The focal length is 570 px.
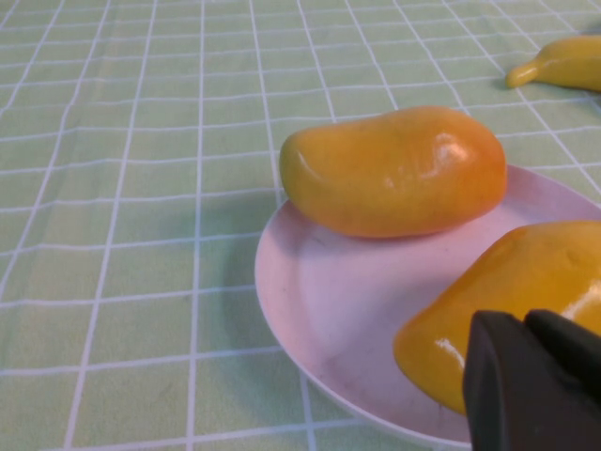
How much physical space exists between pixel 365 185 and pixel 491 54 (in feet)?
0.904

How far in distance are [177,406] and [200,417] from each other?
1.1 cm

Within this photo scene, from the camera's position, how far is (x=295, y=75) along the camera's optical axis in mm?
457

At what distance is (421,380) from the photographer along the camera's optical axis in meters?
0.210

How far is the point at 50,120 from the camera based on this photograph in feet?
1.362

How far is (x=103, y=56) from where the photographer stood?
0.493 metres

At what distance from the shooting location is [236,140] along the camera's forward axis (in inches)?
15.31

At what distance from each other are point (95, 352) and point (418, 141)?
7.01 inches

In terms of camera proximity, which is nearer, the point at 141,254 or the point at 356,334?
the point at 356,334

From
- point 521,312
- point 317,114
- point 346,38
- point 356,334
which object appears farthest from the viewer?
point 346,38

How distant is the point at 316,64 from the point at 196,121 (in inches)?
4.85

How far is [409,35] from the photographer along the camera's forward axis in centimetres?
50.8

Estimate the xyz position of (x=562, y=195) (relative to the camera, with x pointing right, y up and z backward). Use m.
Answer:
(0.142, 0.020, -0.306)

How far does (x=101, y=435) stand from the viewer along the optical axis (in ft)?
0.753

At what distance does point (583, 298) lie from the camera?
200 mm

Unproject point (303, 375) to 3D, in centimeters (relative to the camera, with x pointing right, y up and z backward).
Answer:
(0.3, -6.2, -24.8)

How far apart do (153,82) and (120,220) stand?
0.170 metres

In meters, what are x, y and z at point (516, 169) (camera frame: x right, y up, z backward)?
(0.122, 0.036, -0.319)

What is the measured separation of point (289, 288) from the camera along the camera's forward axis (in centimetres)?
28.2

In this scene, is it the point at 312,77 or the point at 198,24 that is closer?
the point at 312,77

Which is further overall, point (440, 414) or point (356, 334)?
point (356, 334)

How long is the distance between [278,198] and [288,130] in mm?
77

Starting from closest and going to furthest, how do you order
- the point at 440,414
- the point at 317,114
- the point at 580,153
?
1. the point at 440,414
2. the point at 580,153
3. the point at 317,114
